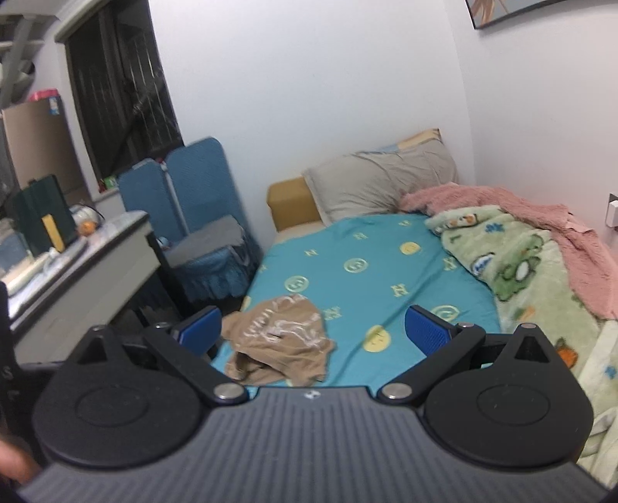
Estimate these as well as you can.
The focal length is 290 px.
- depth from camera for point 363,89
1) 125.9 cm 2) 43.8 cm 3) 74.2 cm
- 1
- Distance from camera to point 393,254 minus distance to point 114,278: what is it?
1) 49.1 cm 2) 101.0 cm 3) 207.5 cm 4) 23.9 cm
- 4
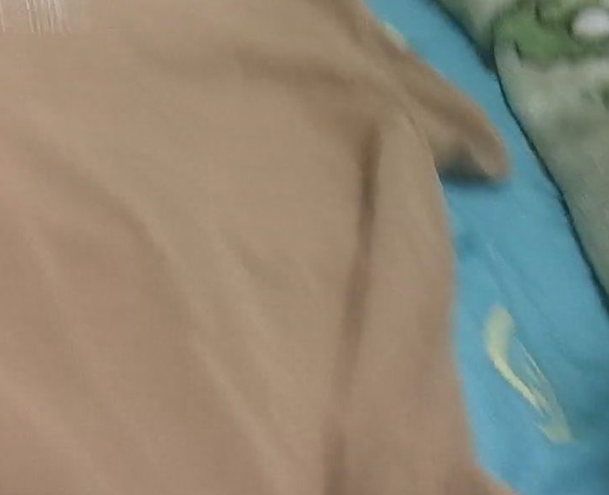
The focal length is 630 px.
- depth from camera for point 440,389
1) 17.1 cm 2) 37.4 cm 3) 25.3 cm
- 3
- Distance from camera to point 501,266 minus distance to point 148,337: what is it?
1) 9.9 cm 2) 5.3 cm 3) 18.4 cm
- 3
